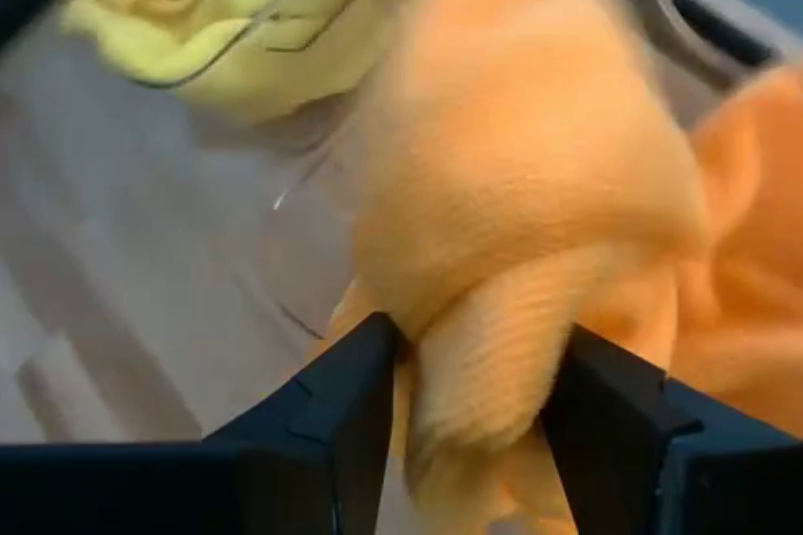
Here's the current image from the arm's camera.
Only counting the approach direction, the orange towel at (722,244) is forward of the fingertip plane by 101 millimetres.
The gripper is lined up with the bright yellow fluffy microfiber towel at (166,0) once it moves 135 millimetres left and 77 millimetres up.
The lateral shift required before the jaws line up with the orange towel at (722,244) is 111 millimetres right.
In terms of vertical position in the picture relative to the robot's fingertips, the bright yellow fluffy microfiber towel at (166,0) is further up.
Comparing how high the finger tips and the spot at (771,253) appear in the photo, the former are lower.
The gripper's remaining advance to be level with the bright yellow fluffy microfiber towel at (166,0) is 186 millimetres.
